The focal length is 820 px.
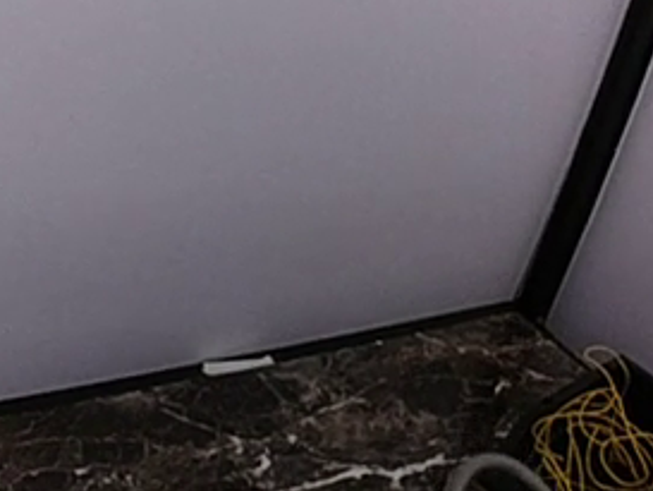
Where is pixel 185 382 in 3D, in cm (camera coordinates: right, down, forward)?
(-11.0, 10.5, 62.6)

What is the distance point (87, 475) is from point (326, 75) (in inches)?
13.10

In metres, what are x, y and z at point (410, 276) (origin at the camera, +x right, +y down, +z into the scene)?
(0.080, 0.030, 0.781)

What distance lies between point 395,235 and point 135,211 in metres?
0.26

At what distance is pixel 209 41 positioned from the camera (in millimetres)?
538

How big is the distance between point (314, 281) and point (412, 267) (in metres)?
0.11

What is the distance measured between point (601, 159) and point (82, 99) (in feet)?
1.76

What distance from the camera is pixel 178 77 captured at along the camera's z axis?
0.54 metres

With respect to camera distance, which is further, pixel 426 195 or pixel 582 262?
pixel 582 262

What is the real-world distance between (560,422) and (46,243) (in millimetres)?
391

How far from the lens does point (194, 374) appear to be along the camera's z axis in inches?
26.22

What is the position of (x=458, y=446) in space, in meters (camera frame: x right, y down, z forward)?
(0.103, 0.159, 0.631)

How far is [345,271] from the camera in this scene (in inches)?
28.60

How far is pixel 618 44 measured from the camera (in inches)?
30.44

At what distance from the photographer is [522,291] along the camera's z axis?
2.956 ft

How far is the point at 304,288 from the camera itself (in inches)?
27.87

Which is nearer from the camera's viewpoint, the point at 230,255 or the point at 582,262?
the point at 230,255

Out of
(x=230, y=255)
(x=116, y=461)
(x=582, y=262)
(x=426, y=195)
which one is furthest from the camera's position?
(x=582, y=262)

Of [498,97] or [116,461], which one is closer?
[116,461]

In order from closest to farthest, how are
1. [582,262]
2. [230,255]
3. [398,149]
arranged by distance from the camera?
[230,255]
[398,149]
[582,262]

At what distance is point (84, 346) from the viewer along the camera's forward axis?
60.5cm

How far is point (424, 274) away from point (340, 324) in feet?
0.33

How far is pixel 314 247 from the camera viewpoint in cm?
69.0
